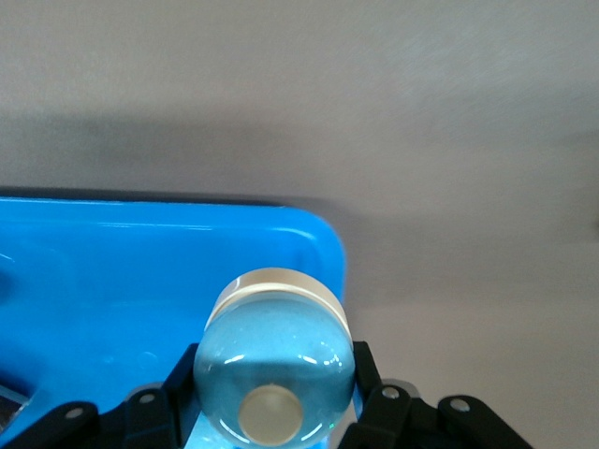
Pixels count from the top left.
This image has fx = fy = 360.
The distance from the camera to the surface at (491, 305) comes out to 10.5in.
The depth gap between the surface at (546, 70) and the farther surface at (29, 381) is 2.4in.
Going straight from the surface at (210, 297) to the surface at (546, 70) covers 10.1in.
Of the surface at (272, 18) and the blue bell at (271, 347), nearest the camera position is the blue bell at (271, 347).
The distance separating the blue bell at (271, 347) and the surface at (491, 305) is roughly 8.4in.
